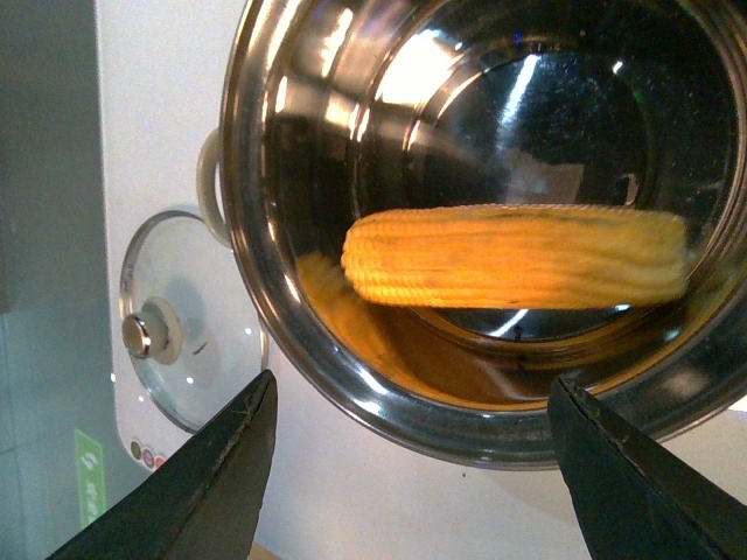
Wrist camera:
<question>How far must I translate sideways so my jaws align with the corn at 483,256? Reply in plain English.</question>
<answer>I'd say 4.0 centimeters right.</answer>
<question>How far away from the fingertips is the pot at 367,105? Reply in plain English.</question>
<answer>About 21.4 centimeters.</answer>
<question>Forward distance along the gripper's axis, fingertips to the corn at 483,256? Reply in plain English.</question>
<answer>Estimated 10.9 centimeters.</answer>
